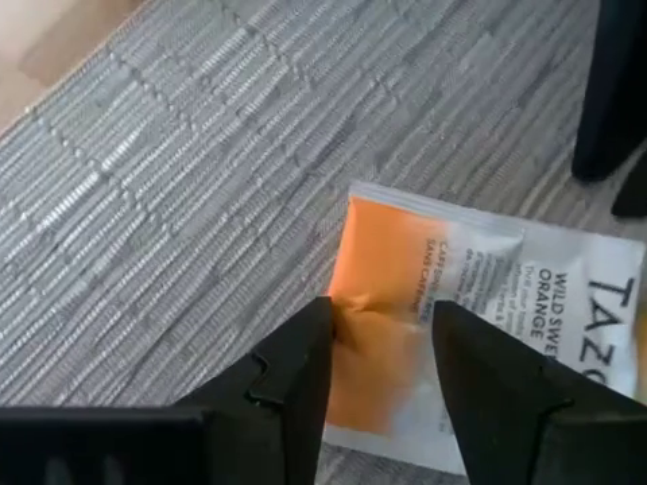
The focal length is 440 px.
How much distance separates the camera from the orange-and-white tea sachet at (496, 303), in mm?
roughly 111mm
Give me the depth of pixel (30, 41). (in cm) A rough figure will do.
roughly 11cm
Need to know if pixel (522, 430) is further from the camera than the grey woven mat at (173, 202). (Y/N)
N
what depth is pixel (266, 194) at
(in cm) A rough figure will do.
roughly 11cm
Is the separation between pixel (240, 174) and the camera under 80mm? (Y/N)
N
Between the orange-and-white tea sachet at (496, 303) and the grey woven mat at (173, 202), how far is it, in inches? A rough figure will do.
roughly 3in
